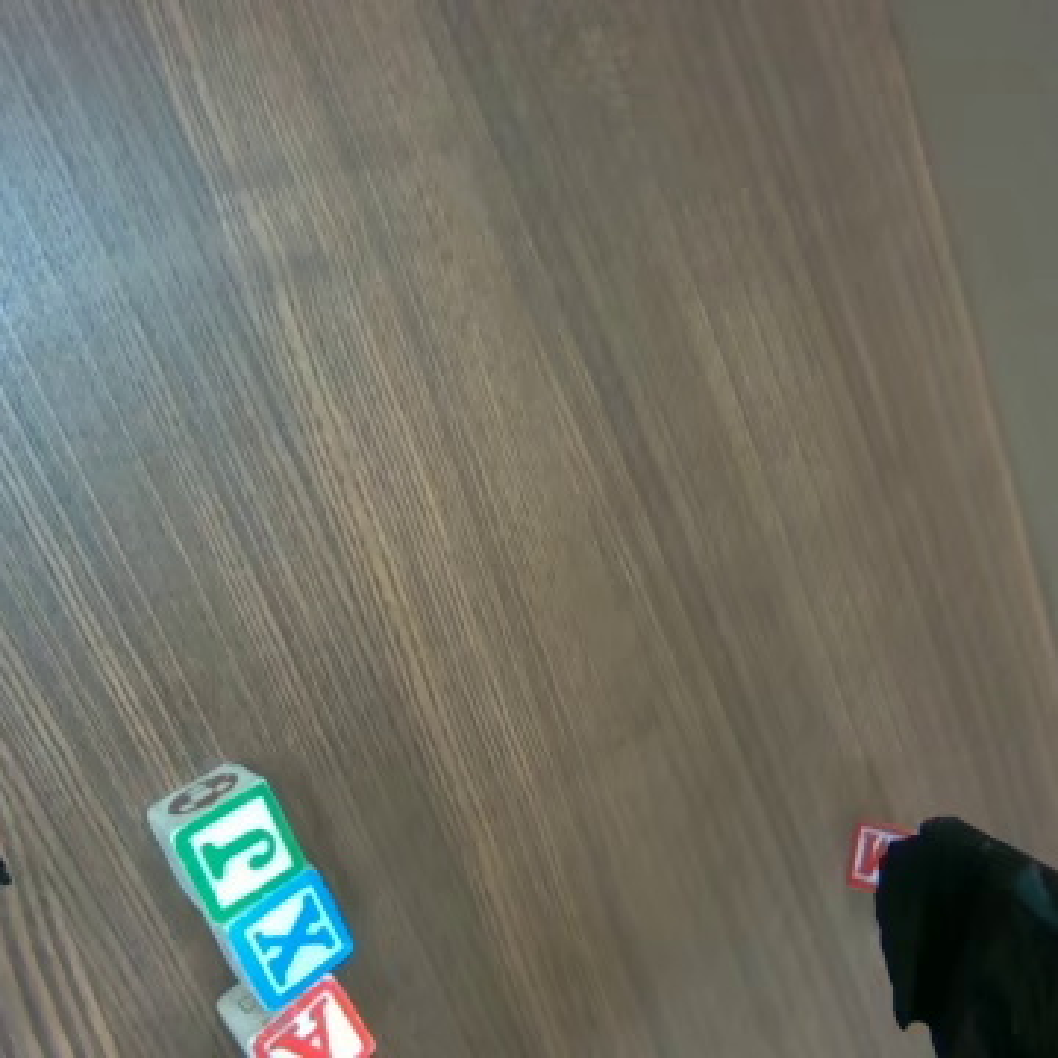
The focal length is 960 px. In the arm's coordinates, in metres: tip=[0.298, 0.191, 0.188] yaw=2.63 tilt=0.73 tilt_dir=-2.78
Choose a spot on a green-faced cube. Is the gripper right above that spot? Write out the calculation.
Green-faced cube: at (221, 827)
Going straight down, the gripper lands at: (88, 696)
Gap right in the picture ~ 0.030 m
Gap up in the picture ~ -0.033 m
Picture right, in the arm's axes = (cos(yaw), sin(yaw)) = (cos(2.63), sin(2.63)) = (-0.872, 0.490)
Picture up, in the arm's axes = (-sin(yaw), cos(yaw)) = (-0.490, -0.872)
Move = gap right * picture right + gap up * picture up = 0.030 * (-0.872, 0.490) + (-0.033) * (-0.490, -0.872) = (-0.010, 0.043) m
New position = tip + move = (0.298, 0.191) + (-0.010, 0.043) = (0.288, 0.234) m
Length of the move = sqrt((-0.010)**2 + 0.043**2) = 0.044 m
Lined up (within 0.02 m)? 0.044 >= 0.02, so no
